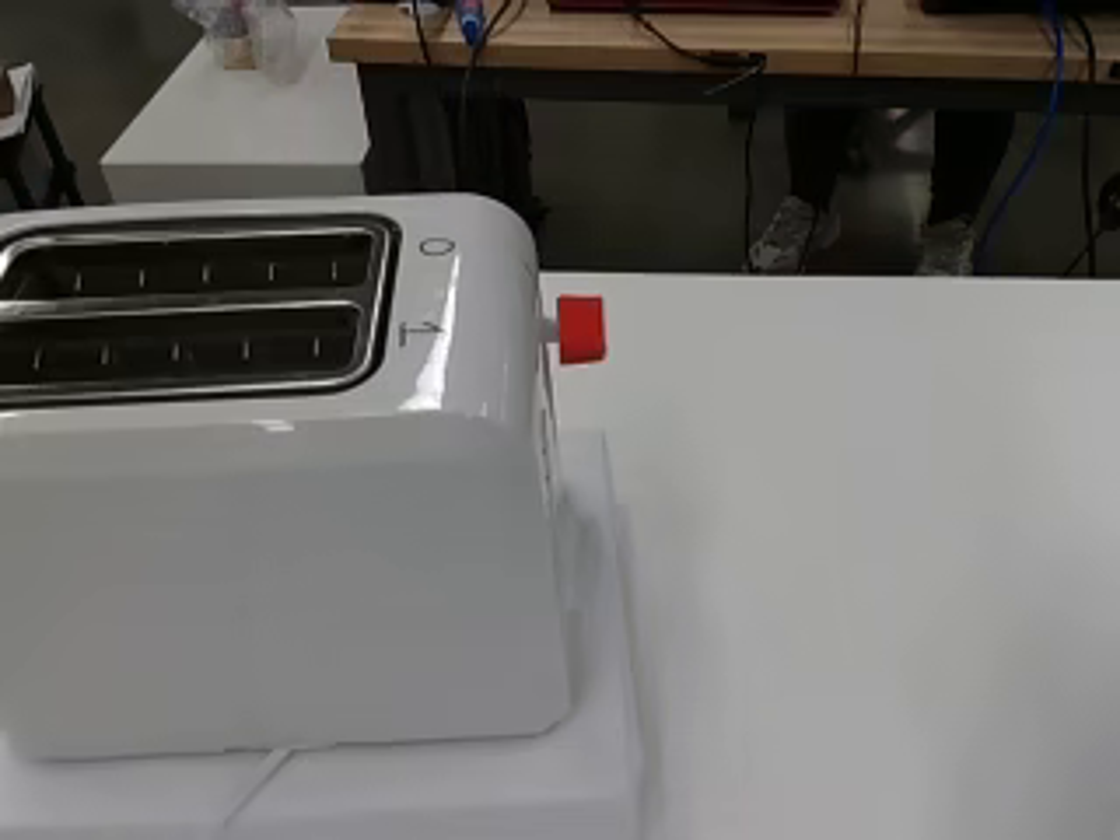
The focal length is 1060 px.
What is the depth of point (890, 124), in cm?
241.7
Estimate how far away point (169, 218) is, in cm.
42.8
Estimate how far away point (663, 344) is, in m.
0.693
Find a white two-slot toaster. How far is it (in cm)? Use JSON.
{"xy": [278, 428], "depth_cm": 33.5}
